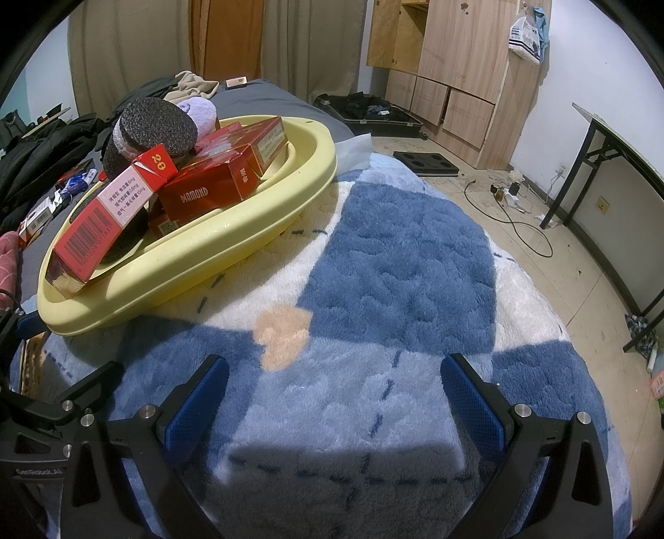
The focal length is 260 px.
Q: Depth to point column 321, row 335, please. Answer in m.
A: About 0.16 m
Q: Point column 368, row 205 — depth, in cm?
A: About 23 cm
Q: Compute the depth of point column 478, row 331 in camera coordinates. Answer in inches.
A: About 6 in
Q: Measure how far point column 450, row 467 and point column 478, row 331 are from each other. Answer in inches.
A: About 4 in
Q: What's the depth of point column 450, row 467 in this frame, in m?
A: About 0.10 m
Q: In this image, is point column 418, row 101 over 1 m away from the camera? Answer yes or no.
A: Yes
